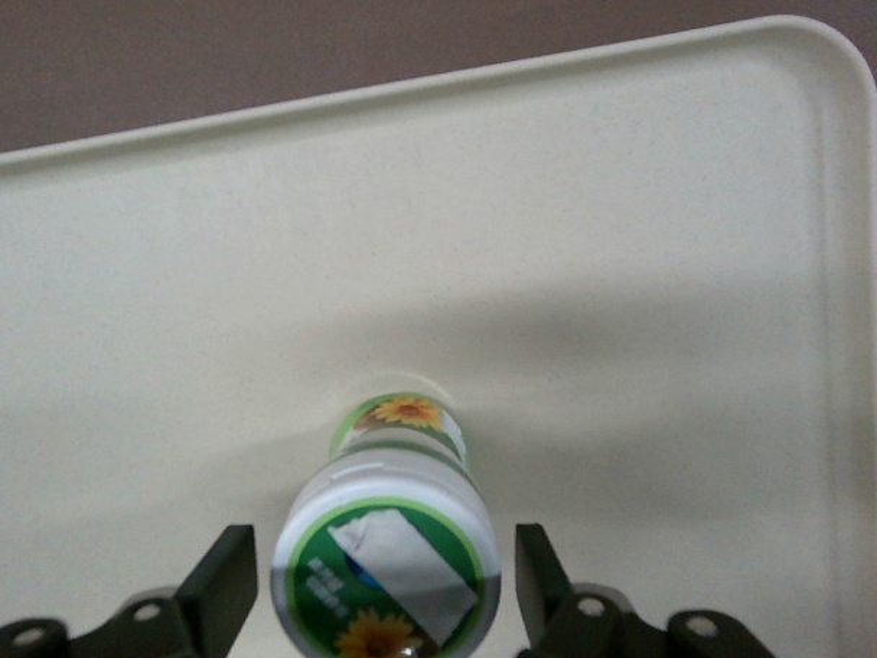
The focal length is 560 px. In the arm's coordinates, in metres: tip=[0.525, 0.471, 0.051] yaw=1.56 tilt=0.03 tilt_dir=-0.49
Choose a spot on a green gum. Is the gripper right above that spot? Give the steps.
Green gum: pixel (387, 585)
Where the gripper would land: (387, 538)
Error right in the image: about 0.002 m
Error up in the image: about 0.003 m
Image right, in the arm's axes = (cos(yaw), sin(yaw)) = (cos(1.56), sin(1.56)) = (0.011, 1.000)
Image up, in the arm's axes = (-sin(yaw), cos(yaw)) = (-1.000, 0.011)
Move = error right * image right + error up * image up = 0.002 * (0.011, 1.000) + 0.003 * (-1.000, 0.011) = (-0.003, 0.002) m
Goal = tip + move = (0.525, 0.471) + (-0.003, 0.002) = (0.522, 0.473) m
Distance to move = sqrt((-0.003)^2 + 0.002^2) = 0.004 m
Lined up (within 0.02 m)? 0.004 < 0.02, so yes
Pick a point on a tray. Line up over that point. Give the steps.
Tray: pixel (603, 217)
Where the gripper would land: (387, 538)
Error right in the image: about 0.074 m
Error up in the image: about 0.091 m
Image right, in the arm's axes = (cos(yaw), sin(yaw)) = (cos(1.56), sin(1.56)) = (0.011, 1.000)
Image up, in the arm's axes = (-sin(yaw), cos(yaw)) = (-1.000, 0.011)
Move = error right * image right + error up * image up = 0.074 * (0.011, 1.000) + 0.091 * (-1.000, 0.011) = (-0.090, 0.075) m
Goal = tip + move = (0.525, 0.471) + (-0.090, 0.075) = (0.435, 0.546) m
Distance to move = sqrt((-0.090)^2 + 0.075^2) = 0.117 m
Lined up to begin with (within 0.02 m)? 0.117 >= 0.02, so no
